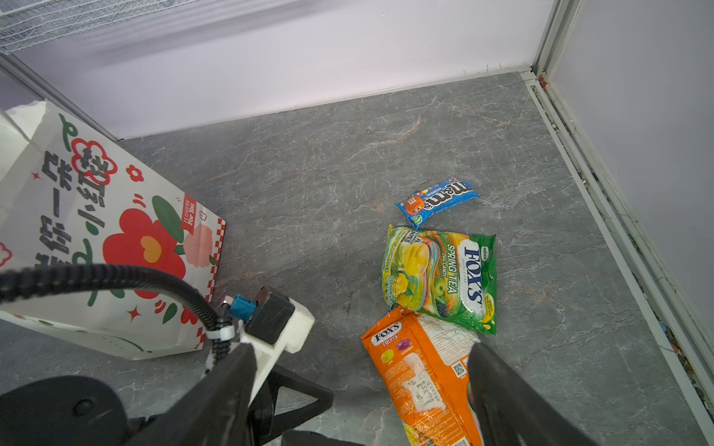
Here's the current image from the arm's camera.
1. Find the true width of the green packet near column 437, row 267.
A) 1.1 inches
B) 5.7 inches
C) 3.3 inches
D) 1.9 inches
B
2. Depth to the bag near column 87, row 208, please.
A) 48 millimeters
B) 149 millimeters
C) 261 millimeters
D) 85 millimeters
C
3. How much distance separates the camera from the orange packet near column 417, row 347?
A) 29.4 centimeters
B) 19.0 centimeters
A
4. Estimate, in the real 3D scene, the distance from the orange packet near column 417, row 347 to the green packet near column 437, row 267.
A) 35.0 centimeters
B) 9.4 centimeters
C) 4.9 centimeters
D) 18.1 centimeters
B
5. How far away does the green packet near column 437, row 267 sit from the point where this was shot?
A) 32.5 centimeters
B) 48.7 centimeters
A
